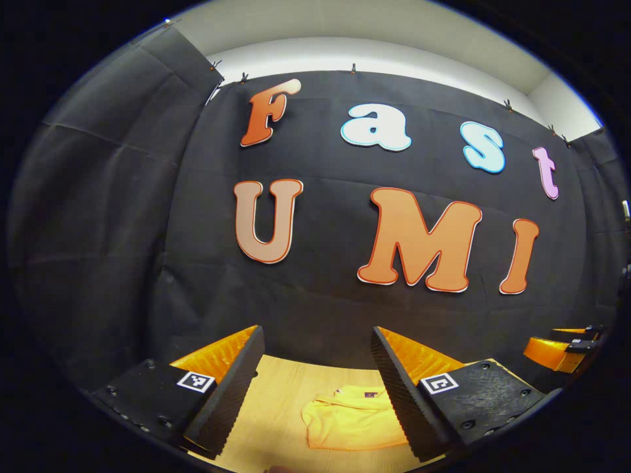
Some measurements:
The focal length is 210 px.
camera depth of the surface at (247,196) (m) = 0.732
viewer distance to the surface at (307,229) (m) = 0.661
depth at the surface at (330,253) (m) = 0.638
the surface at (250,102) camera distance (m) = 0.767
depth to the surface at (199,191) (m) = 0.711
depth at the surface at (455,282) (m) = 0.535
